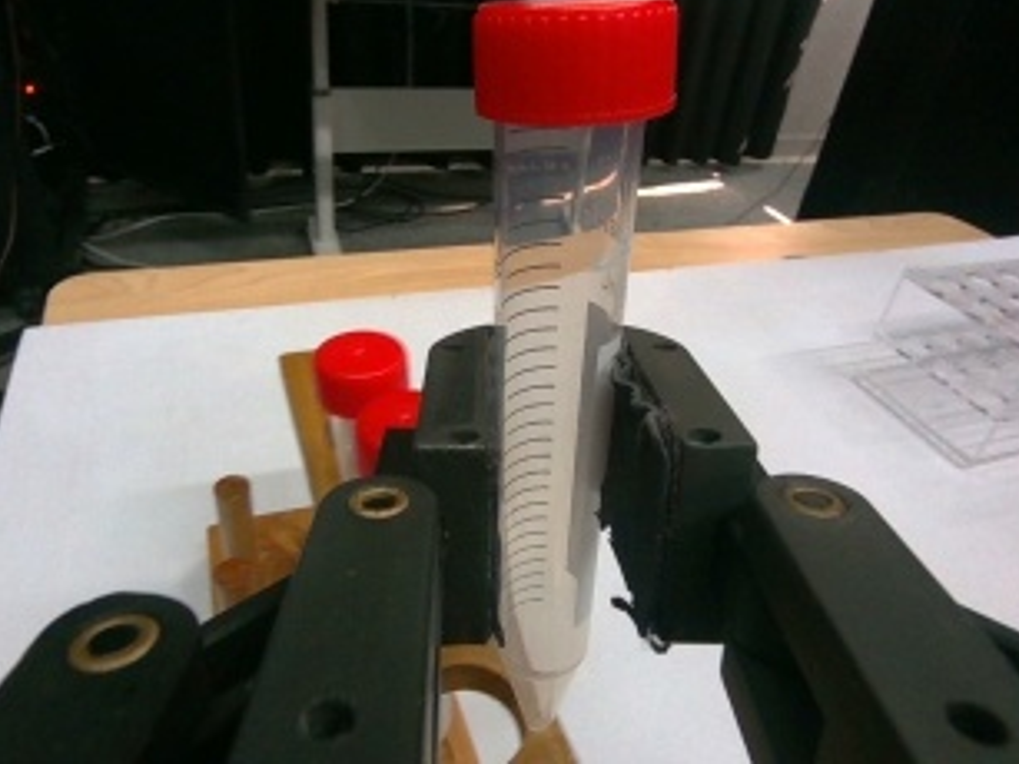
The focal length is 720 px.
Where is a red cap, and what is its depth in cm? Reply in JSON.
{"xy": [360, 357], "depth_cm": 15.7}
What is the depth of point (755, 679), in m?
0.072
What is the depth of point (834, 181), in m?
1.526
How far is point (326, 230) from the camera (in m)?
1.777
